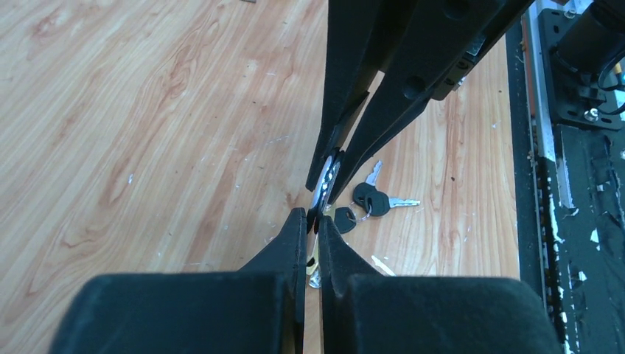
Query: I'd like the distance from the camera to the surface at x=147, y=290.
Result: 1.3 inches.
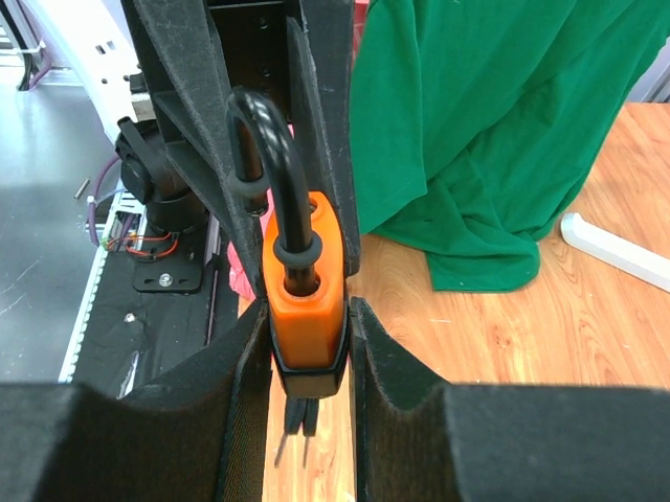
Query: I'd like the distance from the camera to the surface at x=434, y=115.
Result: 17.1 inches.
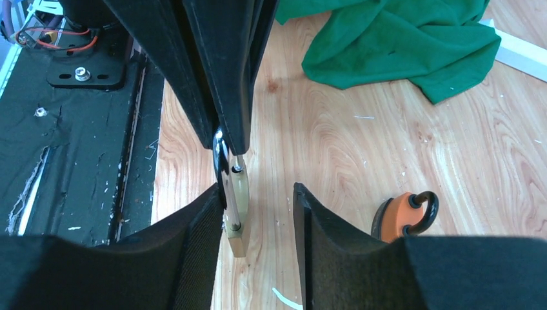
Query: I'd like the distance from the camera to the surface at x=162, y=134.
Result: 10.4 inches.
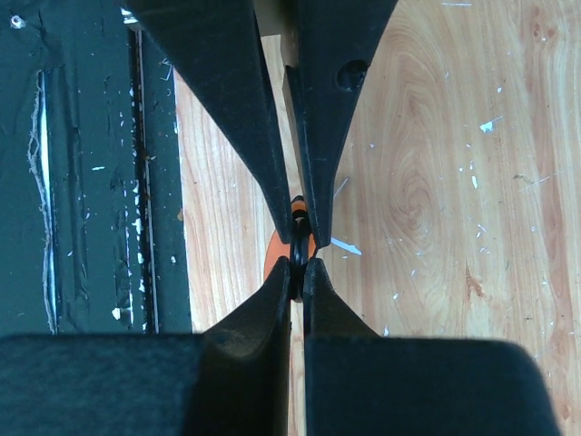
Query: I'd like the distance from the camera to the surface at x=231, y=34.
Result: 2.9 inches.
